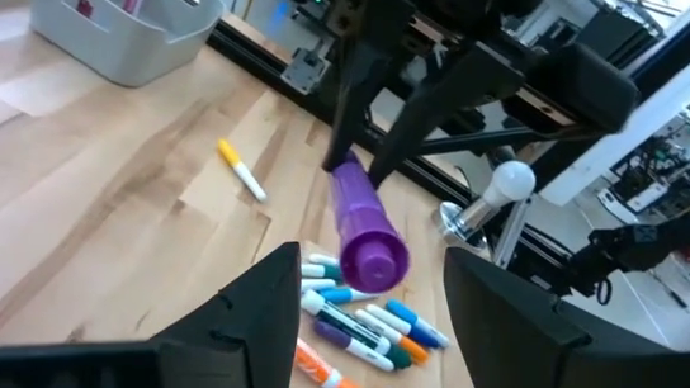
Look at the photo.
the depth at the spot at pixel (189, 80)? roughly 52.3 centimeters
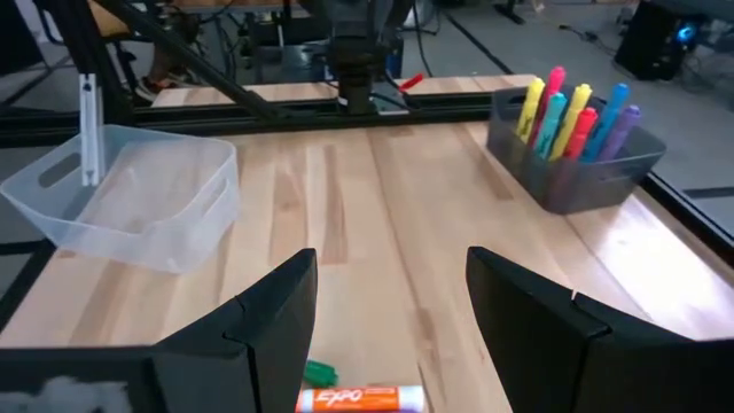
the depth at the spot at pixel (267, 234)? roughly 42.6 centimeters
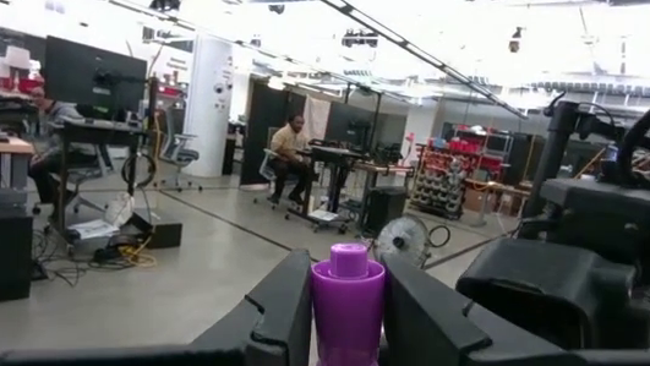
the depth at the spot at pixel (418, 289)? roughly 8.2 centimeters
